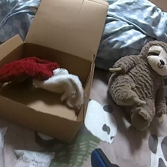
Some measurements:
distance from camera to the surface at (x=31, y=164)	8.1 in
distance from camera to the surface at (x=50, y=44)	16.6 in
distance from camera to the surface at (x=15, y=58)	15.2 in
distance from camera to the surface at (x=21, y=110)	9.5 in
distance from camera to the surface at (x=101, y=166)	3.6 in
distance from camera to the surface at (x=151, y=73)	16.3 in
